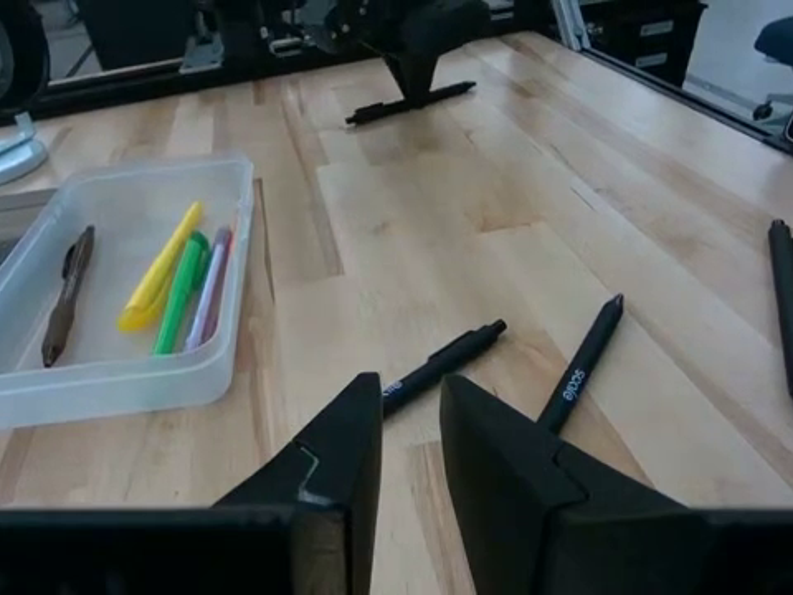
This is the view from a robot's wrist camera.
For someone opposite the camera, to bring the green pen at 185,280 closer to the black pen at 788,263, should I say move it to your right or left?
Answer: Left.
A vertical line sweeps across the photo from left to right. Which does it reach last, the black pen at 788,263 or the green pen at 185,280?
Answer: The black pen.
